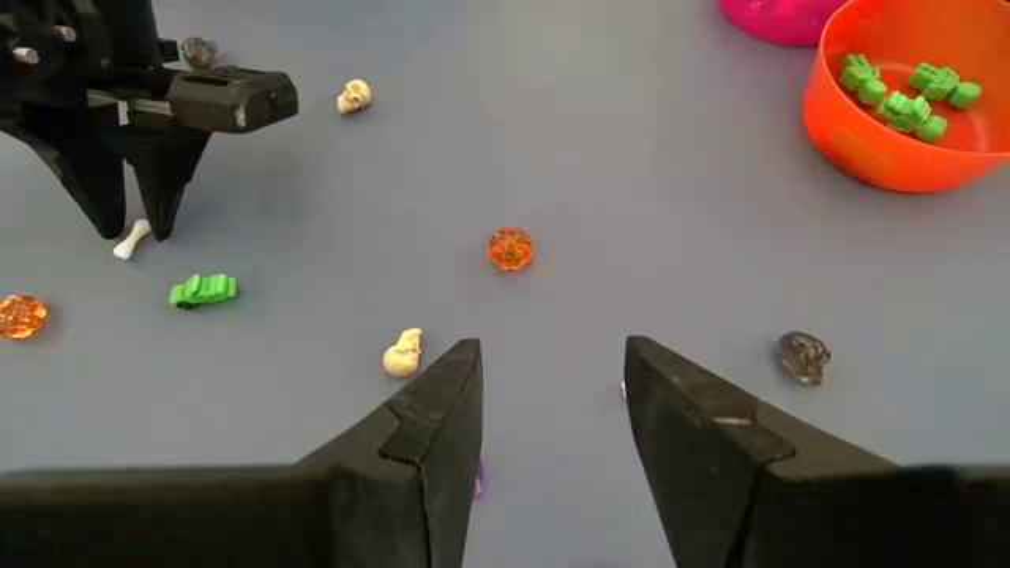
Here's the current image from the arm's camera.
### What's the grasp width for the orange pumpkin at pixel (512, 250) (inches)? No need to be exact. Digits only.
1

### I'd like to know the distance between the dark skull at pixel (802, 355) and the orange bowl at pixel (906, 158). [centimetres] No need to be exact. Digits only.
11

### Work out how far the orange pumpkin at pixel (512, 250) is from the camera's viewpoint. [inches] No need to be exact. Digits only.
10

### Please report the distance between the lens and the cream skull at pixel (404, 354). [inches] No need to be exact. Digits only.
9

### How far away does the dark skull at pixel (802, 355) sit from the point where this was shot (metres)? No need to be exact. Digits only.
0.23

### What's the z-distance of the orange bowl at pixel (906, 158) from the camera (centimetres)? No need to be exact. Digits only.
25

